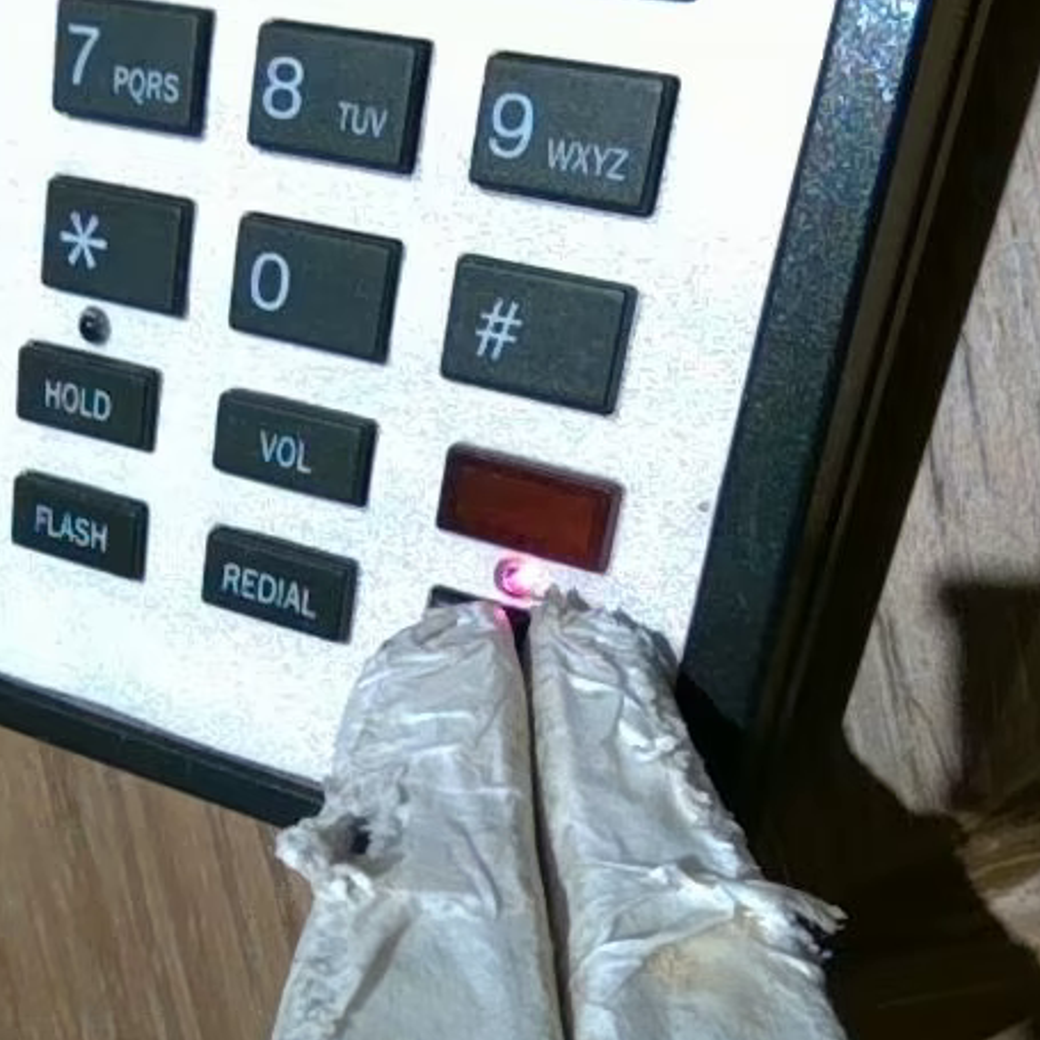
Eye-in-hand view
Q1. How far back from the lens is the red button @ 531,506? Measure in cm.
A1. It's roughly 12.3 cm from the lens.

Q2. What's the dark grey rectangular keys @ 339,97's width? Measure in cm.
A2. About 1.0 cm across.

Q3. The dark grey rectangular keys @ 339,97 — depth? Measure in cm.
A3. The depth is 11.9 cm.

